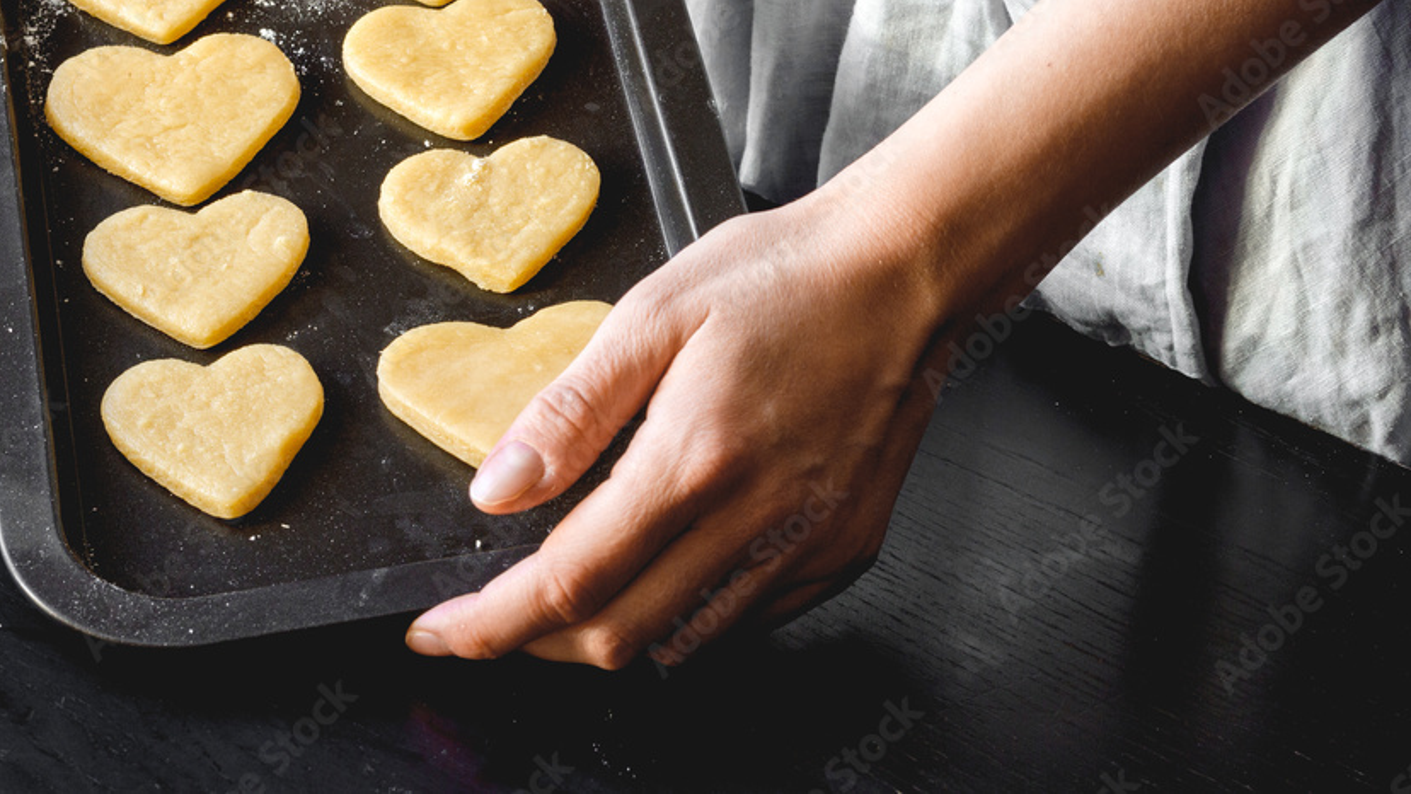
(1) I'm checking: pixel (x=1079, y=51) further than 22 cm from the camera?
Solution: yep
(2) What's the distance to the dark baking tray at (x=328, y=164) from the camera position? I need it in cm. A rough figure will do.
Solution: approx. 63 cm
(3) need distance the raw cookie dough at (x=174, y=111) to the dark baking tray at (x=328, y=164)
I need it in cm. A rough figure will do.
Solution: approx. 5 cm
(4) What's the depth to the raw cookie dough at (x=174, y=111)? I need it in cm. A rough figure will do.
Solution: approx. 63 cm
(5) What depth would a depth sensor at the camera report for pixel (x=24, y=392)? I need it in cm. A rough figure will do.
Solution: approx. 55 cm
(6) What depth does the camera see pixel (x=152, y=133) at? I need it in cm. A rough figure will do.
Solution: approx. 63 cm
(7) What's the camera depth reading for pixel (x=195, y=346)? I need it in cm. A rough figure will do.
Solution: approx. 59 cm
